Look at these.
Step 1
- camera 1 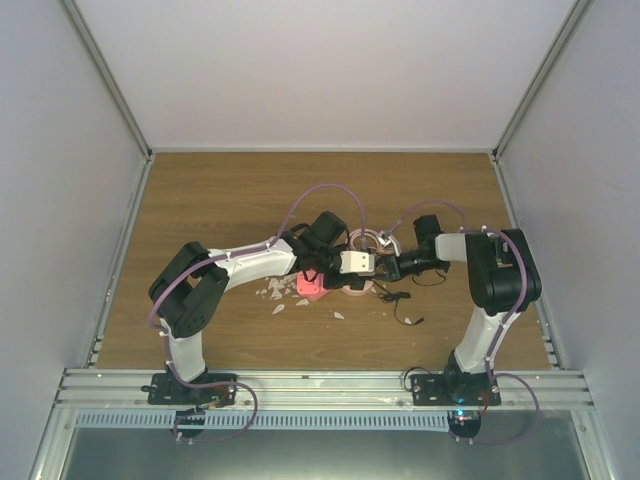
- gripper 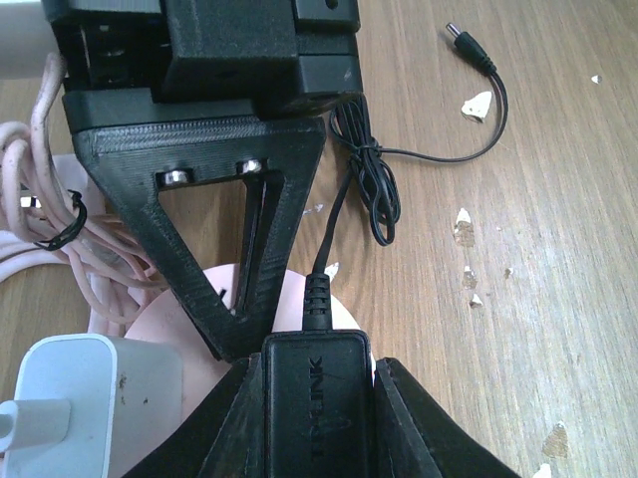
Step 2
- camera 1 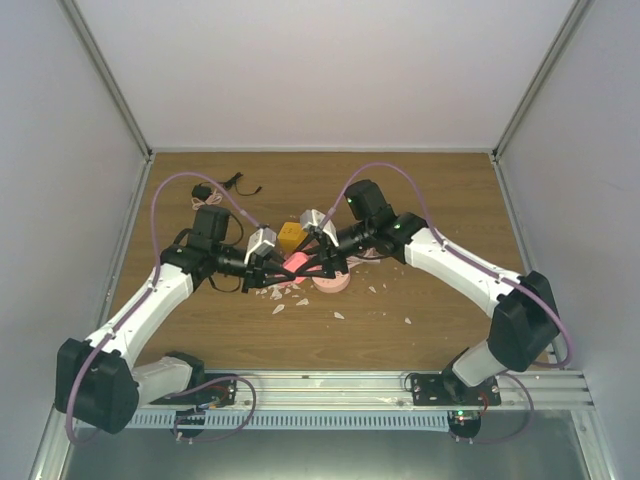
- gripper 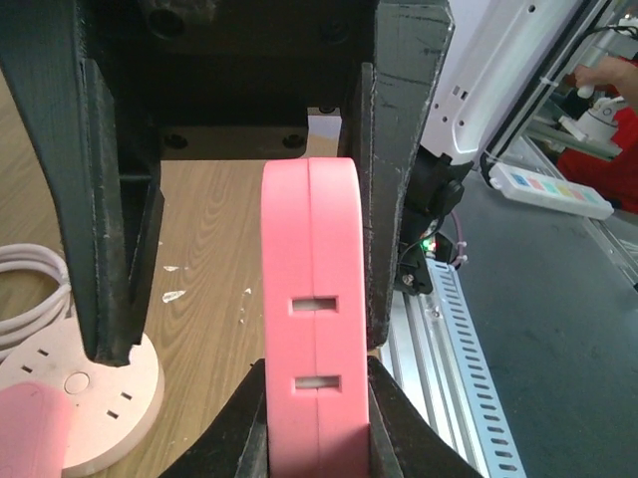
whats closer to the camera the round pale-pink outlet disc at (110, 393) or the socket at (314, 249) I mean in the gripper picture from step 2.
The socket.
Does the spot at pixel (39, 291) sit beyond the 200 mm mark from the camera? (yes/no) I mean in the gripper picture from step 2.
Yes.
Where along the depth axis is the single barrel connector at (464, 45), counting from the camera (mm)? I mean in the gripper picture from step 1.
Around 201 mm.
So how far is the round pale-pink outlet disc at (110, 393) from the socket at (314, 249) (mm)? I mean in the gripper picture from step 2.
Around 250 mm.
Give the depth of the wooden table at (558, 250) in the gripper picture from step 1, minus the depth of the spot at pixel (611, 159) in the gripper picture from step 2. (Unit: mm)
-1104 mm.
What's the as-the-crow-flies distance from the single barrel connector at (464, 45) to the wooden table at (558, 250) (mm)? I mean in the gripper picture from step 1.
Around 114 mm.
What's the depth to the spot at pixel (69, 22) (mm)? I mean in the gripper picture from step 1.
Around 67 mm.
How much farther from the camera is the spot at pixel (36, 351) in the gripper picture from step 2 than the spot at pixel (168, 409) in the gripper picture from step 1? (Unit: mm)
136 mm.
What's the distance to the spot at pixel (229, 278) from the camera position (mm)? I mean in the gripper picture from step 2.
Around 403 mm.
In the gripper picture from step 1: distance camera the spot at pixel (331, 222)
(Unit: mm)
Around 174 mm.
